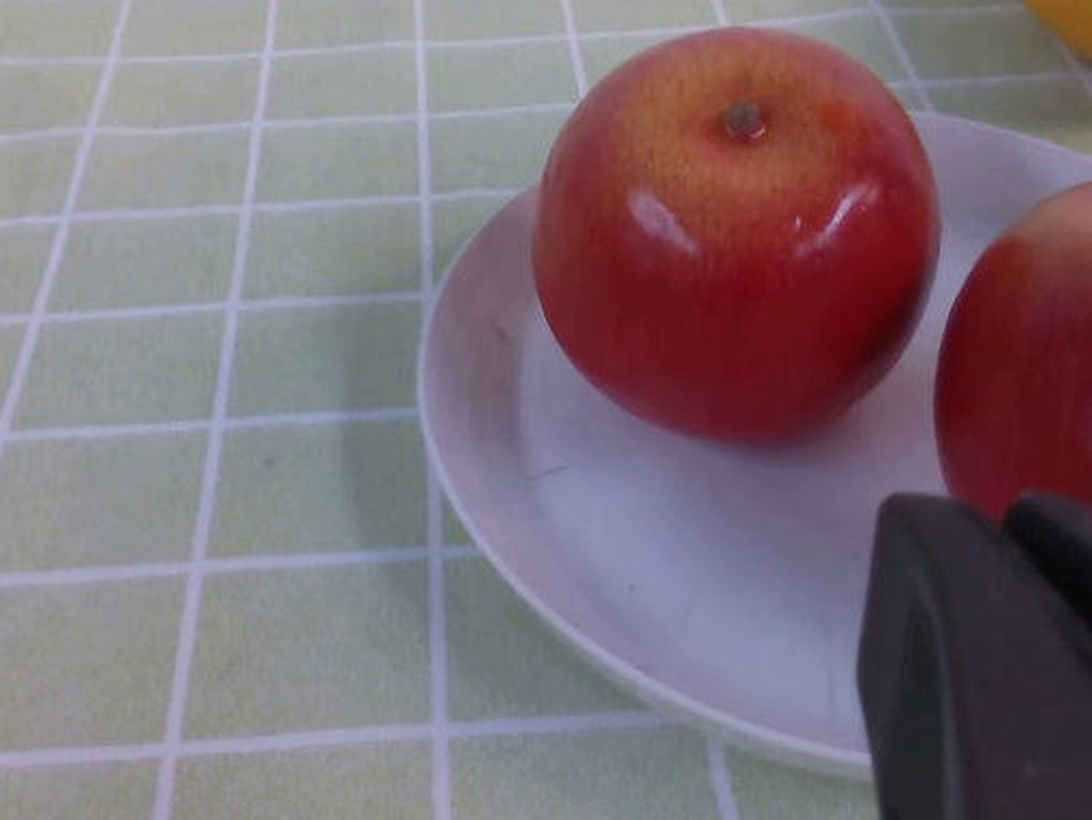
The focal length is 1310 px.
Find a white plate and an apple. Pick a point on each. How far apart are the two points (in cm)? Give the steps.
White plate: pixel (697, 568), depth ≈ 25.8 cm
Apple: pixel (736, 233), depth ≈ 23.2 cm
Difference in the image plane ≈ 6.4 cm
Depth difference = 25.8 - 23.2 = 2.6 cm
Straight-line distance = √(difference in the image plane² + depth difference²) = √(6.4² + 2.6²) = 6.9 cm
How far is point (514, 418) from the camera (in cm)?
28.9
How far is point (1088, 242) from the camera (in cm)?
21.6
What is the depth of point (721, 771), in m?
0.229
